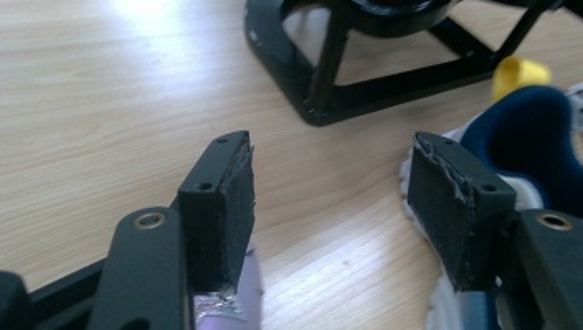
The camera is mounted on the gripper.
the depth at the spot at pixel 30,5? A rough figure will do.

13 inches, roughly.

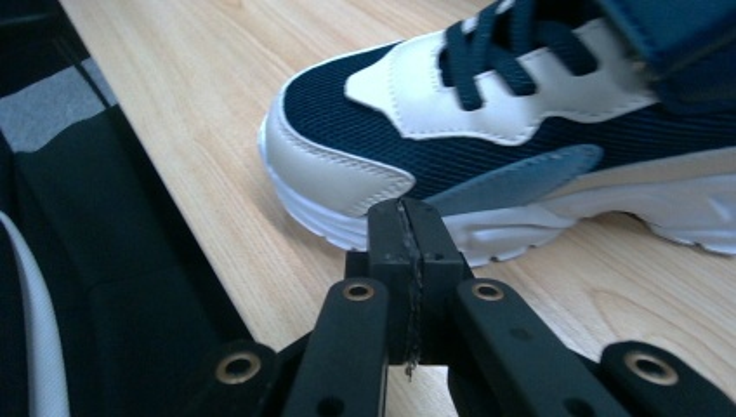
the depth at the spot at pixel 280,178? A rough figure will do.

5 inches, roughly.

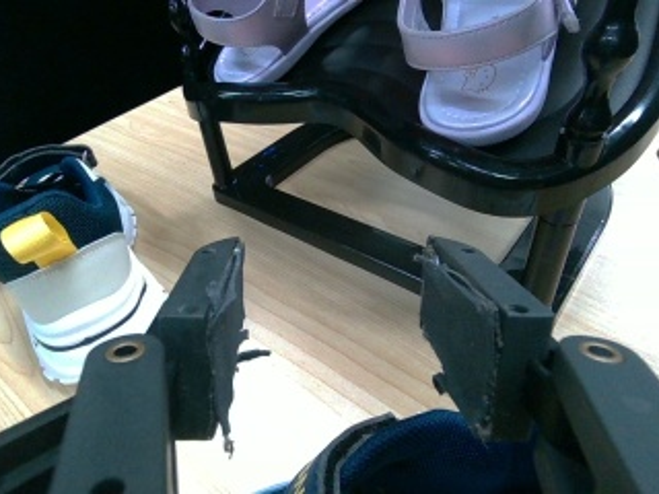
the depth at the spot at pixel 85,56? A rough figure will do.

29 inches, roughly.

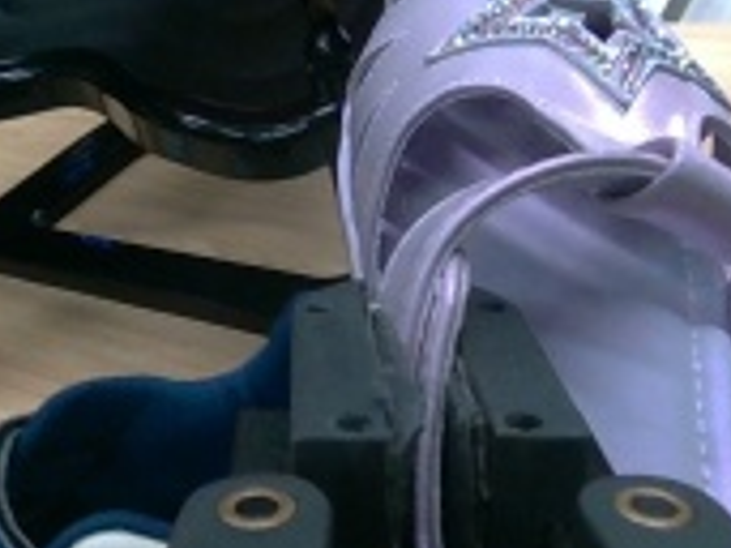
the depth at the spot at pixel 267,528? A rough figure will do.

3 inches, roughly.

